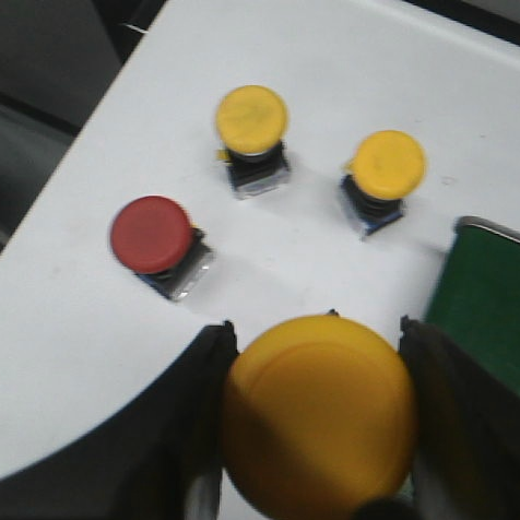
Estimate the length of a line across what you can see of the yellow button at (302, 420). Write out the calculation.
Actual size: about 3.6 cm
Edge pixels: (223, 420), (414, 420)
Apparent size = 414 - 223 = 191 px
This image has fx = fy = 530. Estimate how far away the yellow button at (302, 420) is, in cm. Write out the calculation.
Depth = focal length * actual size / apparent size = 530 * 3.6 / 191 = 10.0 cm
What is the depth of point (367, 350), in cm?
10.3
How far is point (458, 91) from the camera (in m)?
0.39
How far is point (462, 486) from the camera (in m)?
0.09
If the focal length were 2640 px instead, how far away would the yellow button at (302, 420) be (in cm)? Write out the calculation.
Depth = focal length * actual size / apparent size = 2640 * 3.6 / 191 = 49.8 cm
